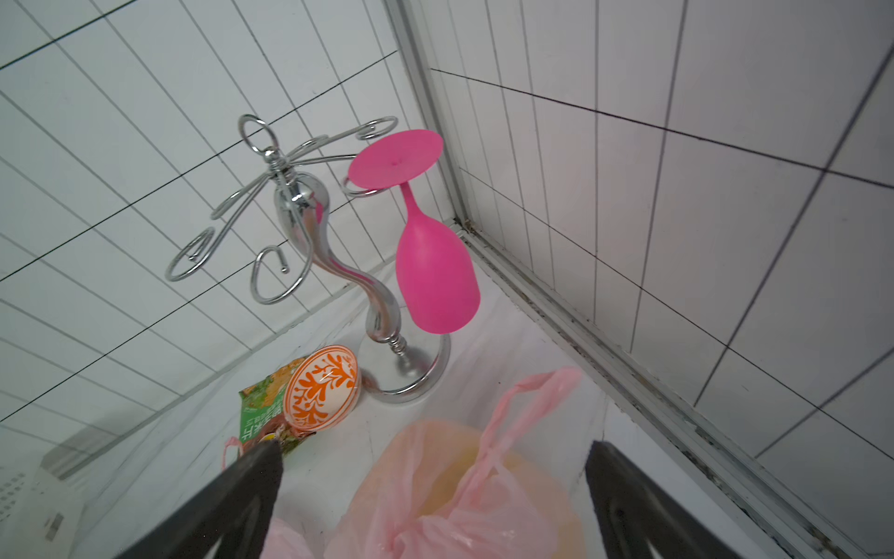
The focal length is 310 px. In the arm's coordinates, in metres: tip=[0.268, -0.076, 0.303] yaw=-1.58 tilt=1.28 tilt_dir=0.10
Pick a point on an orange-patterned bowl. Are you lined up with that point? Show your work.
Orange-patterned bowl: at (322, 387)
Going straight down, the gripper lands: below the picture
Offset right in the picture ≈ -0.273 m
Offset up in the picture ≈ 0.195 m
Picture right, in the arm's axes = (cos(yaw), sin(yaw)) = (cos(-1.58), sin(-1.58)) = (-0.009, -1.000)
Picture up, in the arm's axes = (-sin(yaw), cos(yaw)) = (1.000, -0.009)
Move = offset right · picture right + offset up · picture up = -0.273 · (-0.009, -1.000) + 0.195 · (1.000, -0.009) = (0.197, 0.271) m
Target = tip + move = (0.268, -0.076) + (0.197, 0.271) = (0.465, 0.195) m
Length of the move = √(0.197² + 0.271²) = 0.335 m
Lined up (within 0.02 m)? 0.335 ≥ 0.02, so no
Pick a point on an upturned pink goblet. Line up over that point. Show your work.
Upturned pink goblet: at (436, 271)
Going straight down, the gripper lands: below the picture
Offset right in the picture ≈ -0.033 m
Offset up in the picture ≈ 0.179 m
Picture right, in the arm's axes = (cos(yaw), sin(yaw)) = (cos(-1.58), sin(-1.58)) = (-0.009, -1.000)
Picture up, in the arm's axes = (-sin(yaw), cos(yaw)) = (1.000, -0.009)
Move = offset right · picture right + offset up · picture up = -0.033 · (-0.009, -1.000) + 0.179 · (1.000, -0.009) = (0.179, 0.031) m
Target = tip + move = (0.268, -0.076) + (0.179, 0.031) = (0.447, -0.045) m
Length of the move = √(0.179² + 0.031²) = 0.182 m
Lined up already (within 0.02 m)? 0.182 ≥ 0.02, so no
